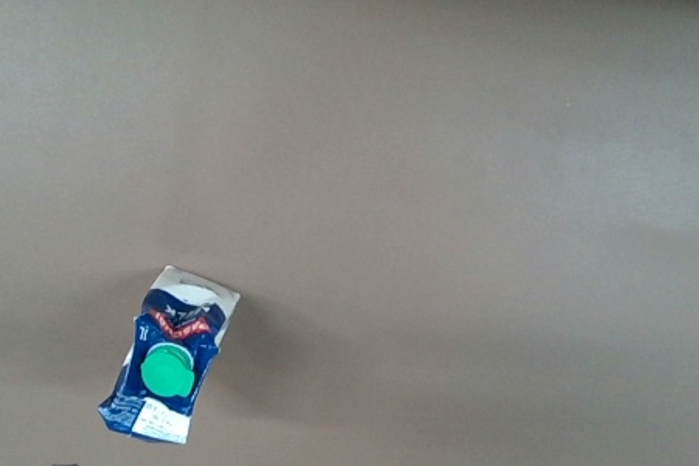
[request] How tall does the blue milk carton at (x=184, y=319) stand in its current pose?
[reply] The blue milk carton at (x=184, y=319) stands 0.194 m high.
